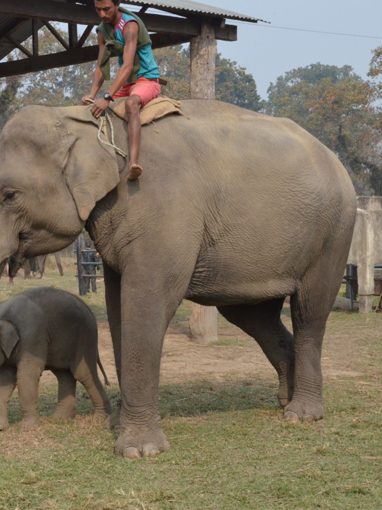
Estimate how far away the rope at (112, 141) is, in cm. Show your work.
Endpoints: (104, 112), (125, 158)
Physical size ≈ 32.0 cm
Size in the image = √((125 − 104)² + (158 − 112)²) = 51 px
Focal length ≈ 750 px
Distance = focal length × physical size / size in the image = 750 × 32.0 / 51 = 470.6 cm
